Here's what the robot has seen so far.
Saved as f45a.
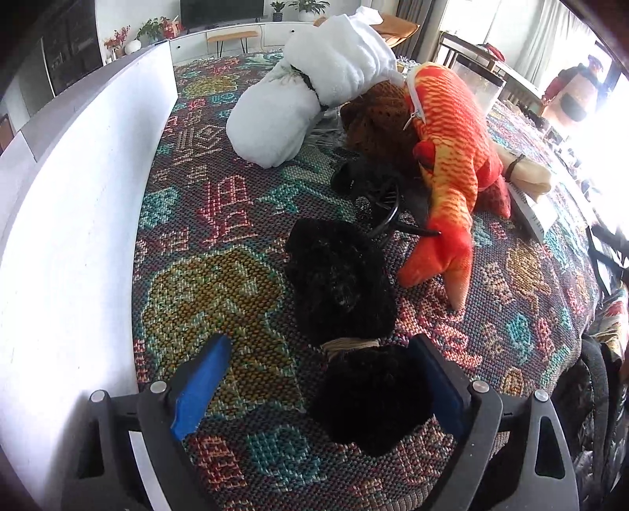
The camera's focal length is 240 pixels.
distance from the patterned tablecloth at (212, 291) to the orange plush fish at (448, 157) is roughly 16.3 centimeters
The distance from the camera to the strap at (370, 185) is 14.1 centimeters.
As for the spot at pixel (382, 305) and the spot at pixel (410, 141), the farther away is the spot at pixel (410, 141).
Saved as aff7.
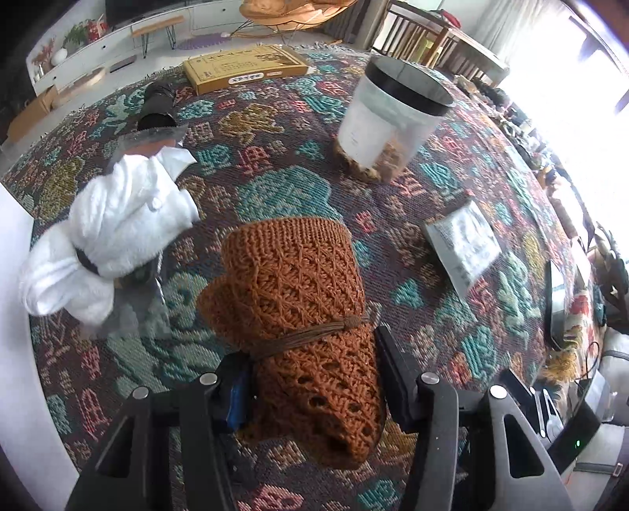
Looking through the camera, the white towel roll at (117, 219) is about 9.7 centimeters away.
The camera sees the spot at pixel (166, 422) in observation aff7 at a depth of 6.0 centimeters.
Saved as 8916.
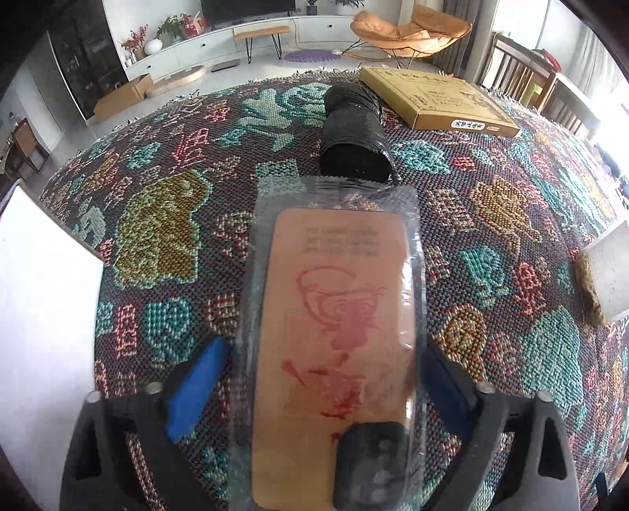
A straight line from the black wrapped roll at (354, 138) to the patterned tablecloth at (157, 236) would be 14.4 centimeters long.
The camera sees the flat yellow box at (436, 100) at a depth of 18.5 centimeters.
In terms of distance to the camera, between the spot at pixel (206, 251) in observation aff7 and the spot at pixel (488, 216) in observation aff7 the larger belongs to the spot at pixel (488, 216) in observation aff7.
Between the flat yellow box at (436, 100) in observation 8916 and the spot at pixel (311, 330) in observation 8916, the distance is 25.5 centimeters.
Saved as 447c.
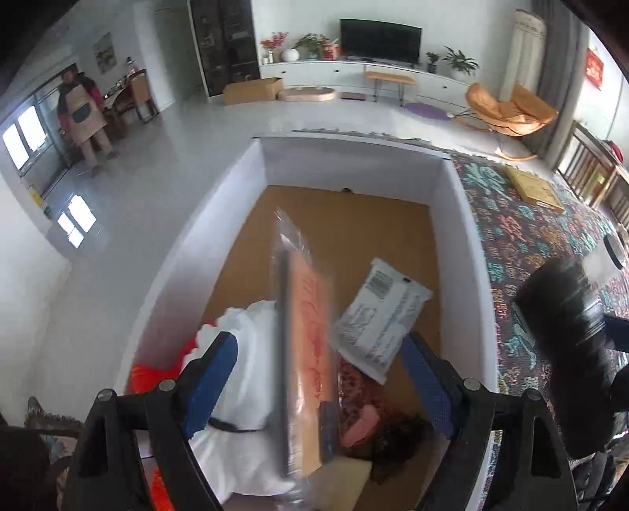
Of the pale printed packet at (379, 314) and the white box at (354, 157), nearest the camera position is the pale printed packet.
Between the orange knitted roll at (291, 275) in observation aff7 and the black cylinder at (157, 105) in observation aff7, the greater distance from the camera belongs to the black cylinder.
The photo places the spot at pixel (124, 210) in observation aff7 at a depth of 9.8 centimeters.
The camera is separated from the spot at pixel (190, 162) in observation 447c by 159.5 centimeters.
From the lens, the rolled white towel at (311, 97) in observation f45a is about 13.9 centimeters away.
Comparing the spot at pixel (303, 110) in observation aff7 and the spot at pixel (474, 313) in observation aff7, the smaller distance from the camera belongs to the spot at pixel (474, 313) in observation aff7.
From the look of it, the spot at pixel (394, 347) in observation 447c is 25.1 centimeters from the camera.
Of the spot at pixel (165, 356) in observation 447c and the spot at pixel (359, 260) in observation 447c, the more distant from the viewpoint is the spot at pixel (359, 260) in observation 447c.
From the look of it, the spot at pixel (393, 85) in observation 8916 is 19.3 centimeters from the camera.
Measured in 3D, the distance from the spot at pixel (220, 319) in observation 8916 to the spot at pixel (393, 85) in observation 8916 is 26.8 centimeters.
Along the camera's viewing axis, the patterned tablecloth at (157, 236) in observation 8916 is 14.1 centimeters out.
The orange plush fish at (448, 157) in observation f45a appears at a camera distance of 12.1 centimeters.
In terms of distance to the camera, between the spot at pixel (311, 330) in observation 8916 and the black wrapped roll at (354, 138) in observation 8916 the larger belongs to the black wrapped roll at (354, 138) in observation 8916.
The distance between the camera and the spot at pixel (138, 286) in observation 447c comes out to 106.5 centimeters.
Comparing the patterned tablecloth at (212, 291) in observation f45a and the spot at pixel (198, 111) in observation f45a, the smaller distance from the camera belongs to the patterned tablecloth at (212, 291) in observation f45a.
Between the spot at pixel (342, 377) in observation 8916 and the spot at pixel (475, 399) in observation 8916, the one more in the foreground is the spot at pixel (475, 399) in observation 8916.
